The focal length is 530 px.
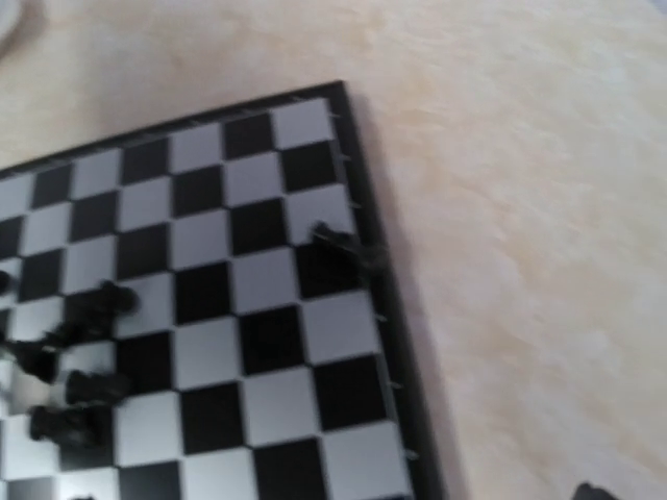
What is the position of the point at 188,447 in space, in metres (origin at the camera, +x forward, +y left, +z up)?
(0.226, 0.063, -0.088)

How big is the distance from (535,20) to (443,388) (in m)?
0.267

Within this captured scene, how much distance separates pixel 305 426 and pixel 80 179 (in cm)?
20.4

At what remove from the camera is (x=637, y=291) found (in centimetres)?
24.9

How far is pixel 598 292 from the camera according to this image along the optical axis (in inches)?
9.91

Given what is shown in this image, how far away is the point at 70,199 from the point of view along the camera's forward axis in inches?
11.86

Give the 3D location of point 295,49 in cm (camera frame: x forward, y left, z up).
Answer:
(35.9, 2.3, 14.1)

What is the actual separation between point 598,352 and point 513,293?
5.1 centimetres

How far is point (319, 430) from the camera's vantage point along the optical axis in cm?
22.4

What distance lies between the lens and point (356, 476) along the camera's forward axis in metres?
0.213

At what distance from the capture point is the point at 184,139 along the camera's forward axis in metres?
0.311

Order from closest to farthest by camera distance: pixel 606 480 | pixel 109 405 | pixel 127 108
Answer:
pixel 606 480, pixel 109 405, pixel 127 108

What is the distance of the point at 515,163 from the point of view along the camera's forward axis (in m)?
0.293

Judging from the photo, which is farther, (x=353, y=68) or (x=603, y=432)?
(x=353, y=68)

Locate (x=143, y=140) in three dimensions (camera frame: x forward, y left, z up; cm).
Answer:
(31.6, 11.5, 6.8)

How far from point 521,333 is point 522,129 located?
5.01 inches

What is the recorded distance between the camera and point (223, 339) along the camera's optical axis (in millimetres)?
248

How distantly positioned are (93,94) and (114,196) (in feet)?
0.396

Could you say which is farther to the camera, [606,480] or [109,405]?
[109,405]

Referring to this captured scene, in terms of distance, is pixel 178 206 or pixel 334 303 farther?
pixel 178 206

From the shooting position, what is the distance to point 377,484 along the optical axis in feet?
0.691

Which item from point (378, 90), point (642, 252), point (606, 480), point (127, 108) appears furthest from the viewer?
point (127, 108)

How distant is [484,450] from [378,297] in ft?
0.280
